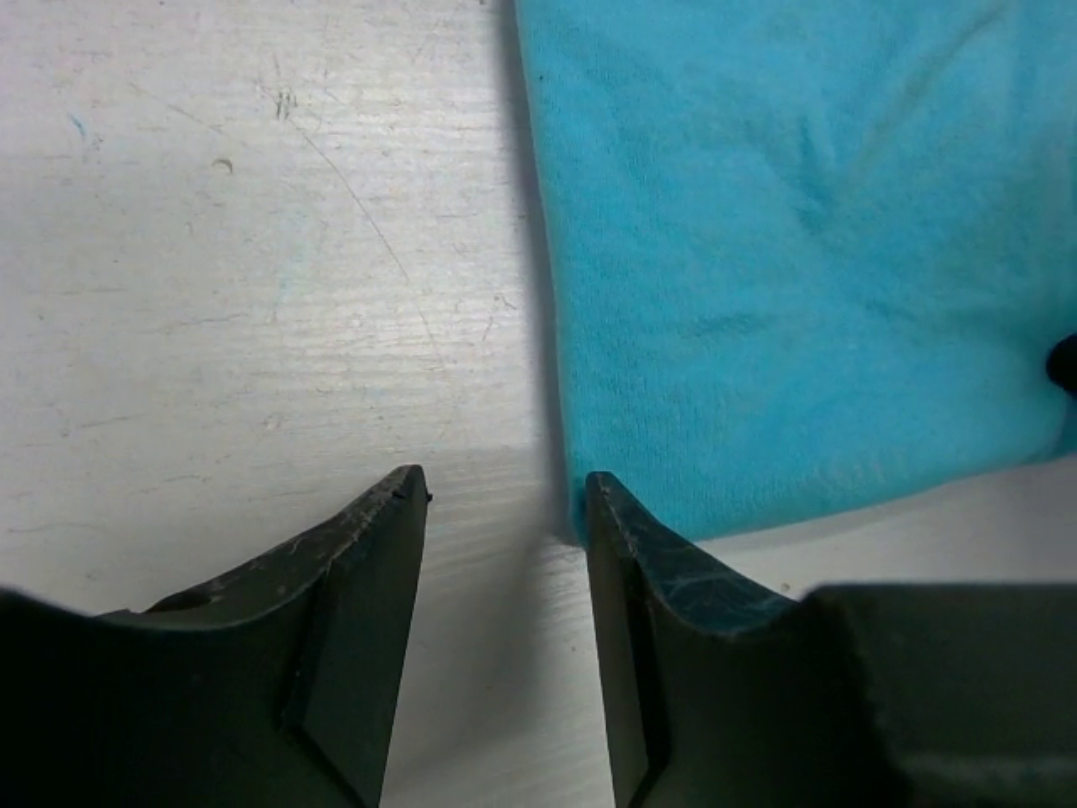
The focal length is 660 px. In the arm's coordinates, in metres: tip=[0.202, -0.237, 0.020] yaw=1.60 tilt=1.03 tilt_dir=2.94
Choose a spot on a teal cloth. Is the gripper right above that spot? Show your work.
Teal cloth: pixel (810, 201)
Where the gripper would land: (491, 484)
Gap right in the image: about 0.087 m
Gap up in the image: about 0.077 m
Image right, in the arm's axes = (cos(yaw), sin(yaw)) = (cos(1.60), sin(1.60)) = (-0.029, 1.000)
Image up, in the arm's axes = (-sin(yaw), cos(yaw)) = (-1.000, -0.029)
Move = gap right * image right + gap up * image up = 0.087 * (-0.029, 1.000) + 0.077 * (-1.000, -0.029) = (-0.080, 0.085) m
Goal = tip + move = (0.202, -0.237) + (-0.080, 0.085) = (0.122, -0.152) m
Length of the move = sqrt((-0.080)^2 + 0.085^2) = 0.117 m
Lined up (within 0.02 m)? 0.117 >= 0.02, so no
